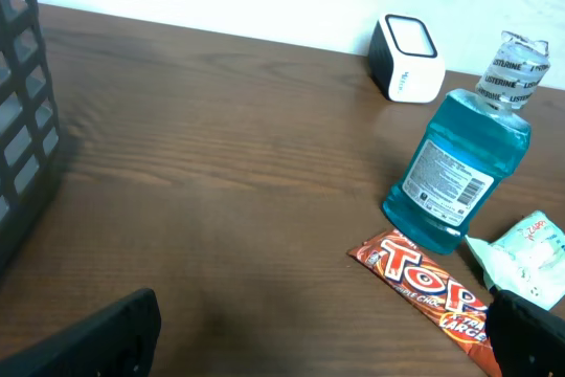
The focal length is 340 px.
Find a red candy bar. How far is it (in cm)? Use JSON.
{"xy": [387, 254], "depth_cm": 27.3}
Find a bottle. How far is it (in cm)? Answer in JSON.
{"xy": [473, 146], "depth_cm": 24.1}
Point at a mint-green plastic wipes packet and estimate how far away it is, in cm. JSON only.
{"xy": [536, 265], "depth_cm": 28.8}
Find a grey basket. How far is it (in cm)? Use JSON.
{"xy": [20, 105], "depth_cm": 19.3}
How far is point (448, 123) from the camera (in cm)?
24.7
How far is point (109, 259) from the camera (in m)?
0.23
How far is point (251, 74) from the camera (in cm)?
46.6
